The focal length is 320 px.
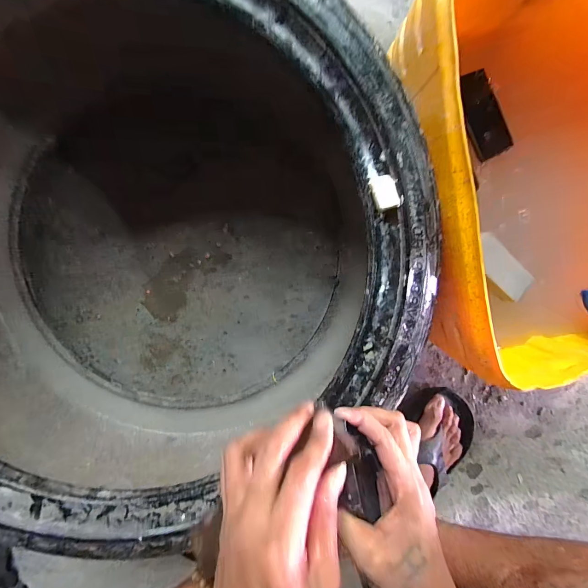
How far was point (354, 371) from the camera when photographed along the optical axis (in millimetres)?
299

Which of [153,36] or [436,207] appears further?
[153,36]

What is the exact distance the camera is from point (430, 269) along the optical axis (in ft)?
0.918

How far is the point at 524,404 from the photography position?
531 millimetres

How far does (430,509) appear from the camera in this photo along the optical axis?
24.1 centimetres

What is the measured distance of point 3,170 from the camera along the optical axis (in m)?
0.463

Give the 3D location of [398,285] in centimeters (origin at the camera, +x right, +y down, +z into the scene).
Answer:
(9.4, -0.8, 27.8)

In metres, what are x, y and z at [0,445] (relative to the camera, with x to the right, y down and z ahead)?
(-0.351, 0.181, 0.405)

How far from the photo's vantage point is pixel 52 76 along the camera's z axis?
0.408 m

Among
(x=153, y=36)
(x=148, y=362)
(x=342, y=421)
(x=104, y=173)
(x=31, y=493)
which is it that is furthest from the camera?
(x=148, y=362)

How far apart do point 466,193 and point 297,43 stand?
18.8cm

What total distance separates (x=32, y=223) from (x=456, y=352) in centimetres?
59.5

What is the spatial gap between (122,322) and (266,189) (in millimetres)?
308

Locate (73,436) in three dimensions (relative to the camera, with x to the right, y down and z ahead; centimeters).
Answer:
(-30.8, 20.0, 46.9)

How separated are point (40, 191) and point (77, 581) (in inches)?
26.52

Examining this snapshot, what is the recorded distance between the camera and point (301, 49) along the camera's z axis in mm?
254

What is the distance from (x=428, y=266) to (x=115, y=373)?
0.501 meters

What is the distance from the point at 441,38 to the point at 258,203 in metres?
0.300

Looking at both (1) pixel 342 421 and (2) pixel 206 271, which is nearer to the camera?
(1) pixel 342 421

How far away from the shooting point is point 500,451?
549mm

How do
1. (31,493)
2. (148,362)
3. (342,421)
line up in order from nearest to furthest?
(342,421), (31,493), (148,362)

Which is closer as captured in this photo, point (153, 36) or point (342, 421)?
point (342, 421)

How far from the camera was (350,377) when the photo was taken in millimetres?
300
